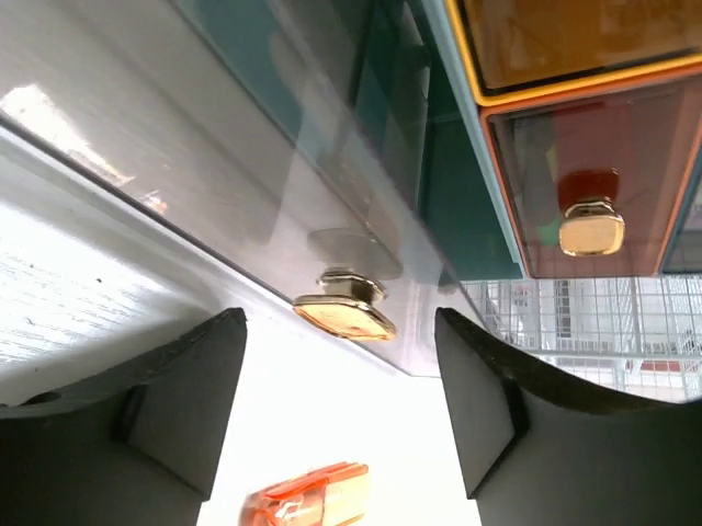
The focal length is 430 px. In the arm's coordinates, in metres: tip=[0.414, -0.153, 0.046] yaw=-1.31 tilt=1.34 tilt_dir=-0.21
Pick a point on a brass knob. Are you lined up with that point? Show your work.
Brass knob: pixel (344, 312)
Spot straight below the gripper: (337, 315)
Error right in the picture ≈ -0.007 m
Error up in the picture ≈ 0.001 m
Picture right, in the arm's axes = (cos(yaw), sin(yaw)) = (cos(-1.31), sin(-1.31)) = (0.258, -0.966)
Picture up, in the arm's axes = (-sin(yaw), cos(yaw)) = (0.966, 0.258)
Move = error right × picture right + error up × picture up = -0.007 × (0.258, -0.966) + 0.001 × (0.966, 0.258) = (-0.001, 0.007) m
Goal = tip + move = (0.414, -0.153) + (-0.001, 0.007) = (0.413, -0.146) m
Length of the move = √((-0.001)² + 0.007²) = 0.007 m
Lined up (within 0.02 m)? 0.007 < 0.02, so yes
